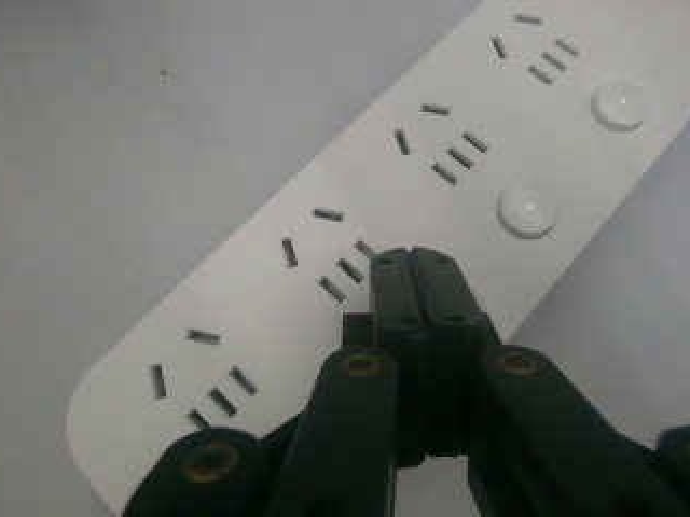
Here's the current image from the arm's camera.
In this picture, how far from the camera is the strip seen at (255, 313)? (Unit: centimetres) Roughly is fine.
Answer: 11 cm
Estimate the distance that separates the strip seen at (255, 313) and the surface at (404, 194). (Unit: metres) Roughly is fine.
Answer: 0.05 m
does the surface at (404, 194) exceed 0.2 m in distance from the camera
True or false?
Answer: false
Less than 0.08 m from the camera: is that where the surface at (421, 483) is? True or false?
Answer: false
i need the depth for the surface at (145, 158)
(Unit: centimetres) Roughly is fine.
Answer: 16 cm
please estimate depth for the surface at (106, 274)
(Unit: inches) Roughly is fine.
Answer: 6 in
